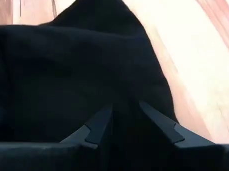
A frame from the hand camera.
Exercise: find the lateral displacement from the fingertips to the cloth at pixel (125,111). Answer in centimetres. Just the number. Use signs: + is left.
+0.1

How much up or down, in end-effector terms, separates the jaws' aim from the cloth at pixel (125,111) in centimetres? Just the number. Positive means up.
-0.1

